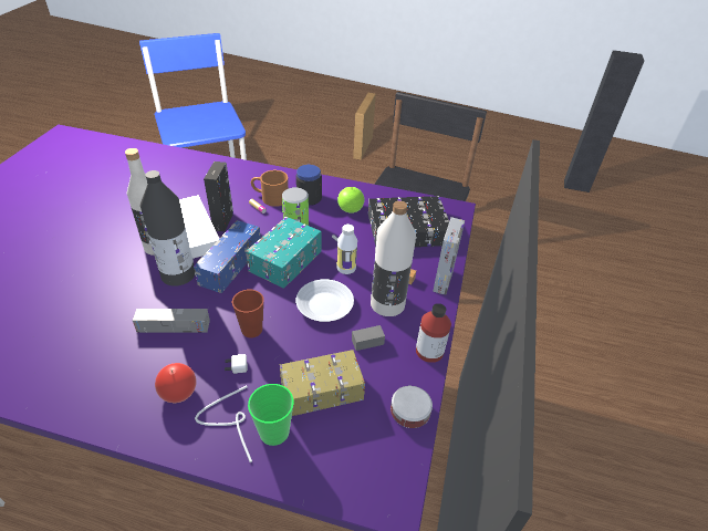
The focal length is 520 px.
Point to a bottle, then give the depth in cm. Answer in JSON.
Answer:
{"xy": [167, 231], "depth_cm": 123.4}

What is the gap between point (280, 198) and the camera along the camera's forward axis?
1.60 meters

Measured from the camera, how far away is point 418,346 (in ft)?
3.94

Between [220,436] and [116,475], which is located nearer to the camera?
[220,436]

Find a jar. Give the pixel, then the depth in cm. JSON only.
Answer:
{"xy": [310, 181], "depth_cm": 156.9}

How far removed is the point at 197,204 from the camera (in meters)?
1.55

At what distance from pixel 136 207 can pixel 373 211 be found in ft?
2.10

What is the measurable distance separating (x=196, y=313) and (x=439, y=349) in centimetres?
57.0

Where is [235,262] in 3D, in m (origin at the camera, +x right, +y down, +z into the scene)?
(-0.309, -0.007, 1.359)

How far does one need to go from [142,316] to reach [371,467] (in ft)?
2.04

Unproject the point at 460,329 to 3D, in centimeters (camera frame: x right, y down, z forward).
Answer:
(50.9, 30.3, 249.5)

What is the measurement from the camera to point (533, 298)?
3.388ft

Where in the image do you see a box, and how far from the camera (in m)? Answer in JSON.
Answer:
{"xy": [323, 382], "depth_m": 1.083}

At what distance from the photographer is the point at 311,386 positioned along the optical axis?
1074mm

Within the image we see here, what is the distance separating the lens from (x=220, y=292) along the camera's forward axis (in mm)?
1338

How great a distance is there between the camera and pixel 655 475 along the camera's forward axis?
2000mm

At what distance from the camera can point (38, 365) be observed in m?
1.16

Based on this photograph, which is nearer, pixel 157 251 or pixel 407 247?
pixel 407 247

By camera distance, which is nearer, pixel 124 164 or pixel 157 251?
pixel 157 251

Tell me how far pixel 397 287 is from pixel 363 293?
148 millimetres
